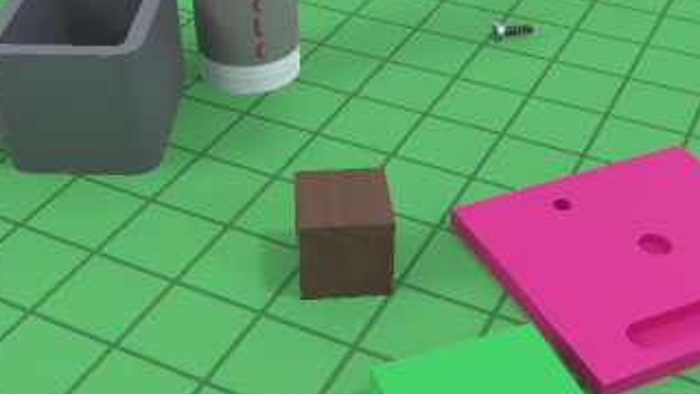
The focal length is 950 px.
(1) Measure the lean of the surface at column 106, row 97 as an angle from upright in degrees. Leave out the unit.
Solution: 0
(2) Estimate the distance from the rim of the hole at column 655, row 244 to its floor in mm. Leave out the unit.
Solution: 5
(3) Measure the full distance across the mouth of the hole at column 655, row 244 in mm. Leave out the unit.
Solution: 13
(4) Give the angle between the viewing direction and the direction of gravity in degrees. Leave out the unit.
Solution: 53
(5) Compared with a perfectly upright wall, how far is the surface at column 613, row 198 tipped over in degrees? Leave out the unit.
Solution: 90
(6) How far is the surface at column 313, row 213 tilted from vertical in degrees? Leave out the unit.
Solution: 90
